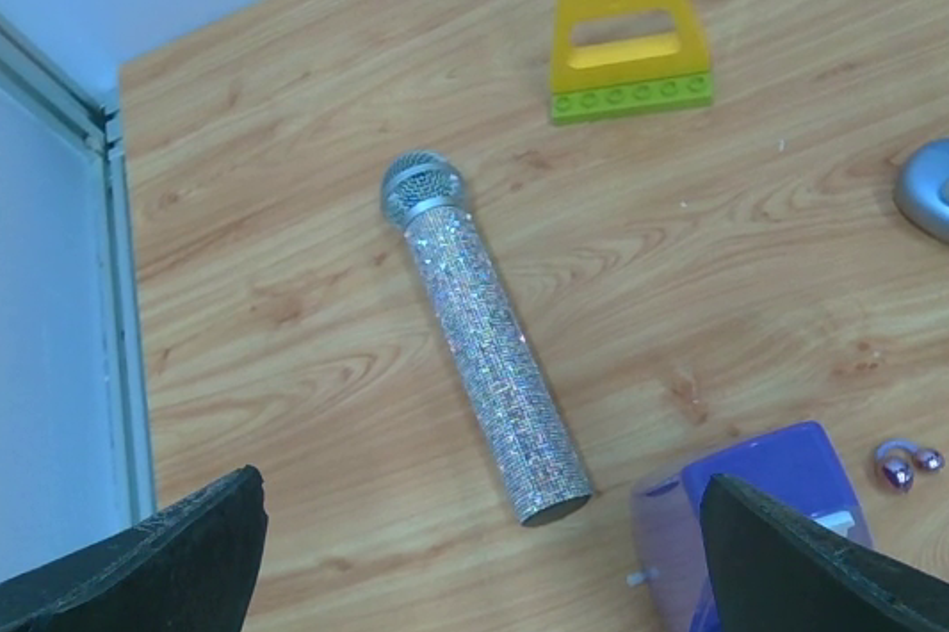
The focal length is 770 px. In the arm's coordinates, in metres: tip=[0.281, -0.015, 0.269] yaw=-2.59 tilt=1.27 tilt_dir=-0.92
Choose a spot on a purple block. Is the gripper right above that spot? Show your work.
Purple block: at (787, 461)
Going straight down, the gripper lands at: (637, 614)
Gap right in the picture ~ 0.062 m
Gap up in the picture ~ 0.018 m
Picture right, in the arm's axes = (cos(yaw), sin(yaw)) = (cos(-2.59), sin(-2.59)) = (-0.852, -0.524)
Picture up, in the arm's axes = (-sin(yaw), cos(yaw)) = (0.524, -0.852)
Move = gap right * picture right + gap up * picture up = 0.062 * (-0.852, -0.524) + 0.018 * (0.524, -0.852) = (-0.043, -0.048) m
Goal = tip + move = (0.281, -0.015) + (-0.043, -0.048) = (0.238, -0.063) m
Distance to move = sqrt((-0.043)**2 + (-0.048)**2) = 0.064 m
Lined up (within 0.02 m)? 0.064 >= 0.02, so no
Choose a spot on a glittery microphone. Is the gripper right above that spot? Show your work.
Glittery microphone: at (529, 444)
Going straight down, the gripper lands at: (637, 614)
Gap right in the picture ~ -0.045 m
Gap up in the picture ~ 0.080 m
Picture right, in the arm's axes = (cos(yaw), sin(yaw)) = (cos(-2.59), sin(-2.59)) = (-0.852, -0.524)
Picture up, in the arm's axes = (-sin(yaw), cos(yaw)) = (0.524, -0.852)
Move = gap right * picture right + gap up * picture up = -0.045 * (-0.852, -0.524) + 0.080 * (0.524, -0.852) = (0.080, -0.045) m
Goal = tip + move = (0.281, -0.015) + (0.080, -0.045) = (0.361, -0.060) m
Distance to move = sqrt(0.080**2 + (-0.045)**2) = 0.092 m
Lined up (within 0.02 m)? 0.092 >= 0.02, so no
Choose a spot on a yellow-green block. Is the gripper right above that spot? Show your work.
Yellow-green block: at (677, 93)
Going straight down, the gripper lands at: (637, 614)
Gap right in the picture ~ 0.043 m
Gap up in the picture ~ 0.297 m
Picture right, in the arm's axes = (cos(yaw), sin(yaw)) = (cos(-2.59), sin(-2.59)) = (-0.852, -0.524)
Picture up, in the arm's axes = (-sin(yaw), cos(yaw)) = (0.524, -0.852)
Move = gap right * picture right + gap up * picture up = 0.043 * (-0.852, -0.524) + 0.297 * (0.524, -0.852) = (0.119, -0.276) m
Goal = tip + move = (0.281, -0.015) + (0.119, -0.276) = (0.400, -0.291) m
Distance to move = sqrt(0.119**2 + (-0.276)**2) = 0.301 m
Lined up (within 0.02 m)? 0.301 >= 0.02, so no
